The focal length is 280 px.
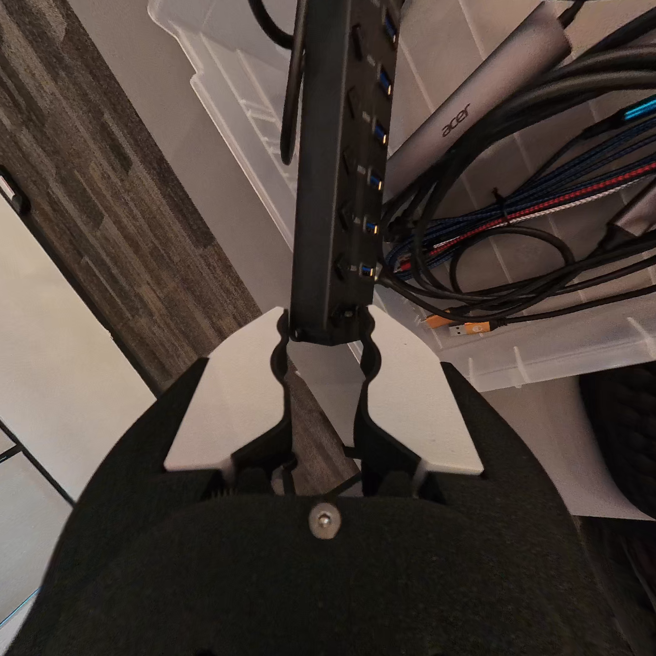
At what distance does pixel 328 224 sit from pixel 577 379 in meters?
0.24

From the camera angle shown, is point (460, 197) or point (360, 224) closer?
point (360, 224)

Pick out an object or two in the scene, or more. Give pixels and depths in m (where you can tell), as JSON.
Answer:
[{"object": "orange USB plug", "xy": [461, 328]}, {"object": "clear plastic bin", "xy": [532, 362]}, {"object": "long black USB hub", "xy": [340, 170], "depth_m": 0.113}, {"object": "grey hub", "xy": [472, 117]}]

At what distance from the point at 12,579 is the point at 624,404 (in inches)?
102.88

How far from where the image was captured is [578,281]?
0.19 m

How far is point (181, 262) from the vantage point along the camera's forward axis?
4.727 ft

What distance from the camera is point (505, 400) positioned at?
0.828 feet

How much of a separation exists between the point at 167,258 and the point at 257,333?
5.394 feet

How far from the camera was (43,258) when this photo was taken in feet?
6.28

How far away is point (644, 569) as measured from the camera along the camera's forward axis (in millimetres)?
433

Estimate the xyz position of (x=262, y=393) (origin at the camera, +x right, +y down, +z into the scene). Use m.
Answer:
(-0.019, 0.019, 0.080)

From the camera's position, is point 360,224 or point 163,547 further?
point 360,224

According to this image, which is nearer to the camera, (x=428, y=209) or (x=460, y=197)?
(x=428, y=209)

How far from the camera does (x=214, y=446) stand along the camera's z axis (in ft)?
0.21

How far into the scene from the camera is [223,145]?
0.863 ft

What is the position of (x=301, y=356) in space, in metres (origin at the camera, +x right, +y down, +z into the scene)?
(-0.032, 0.036, 0.339)

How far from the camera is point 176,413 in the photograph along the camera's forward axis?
0.07 metres

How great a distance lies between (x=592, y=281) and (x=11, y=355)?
2.57 m
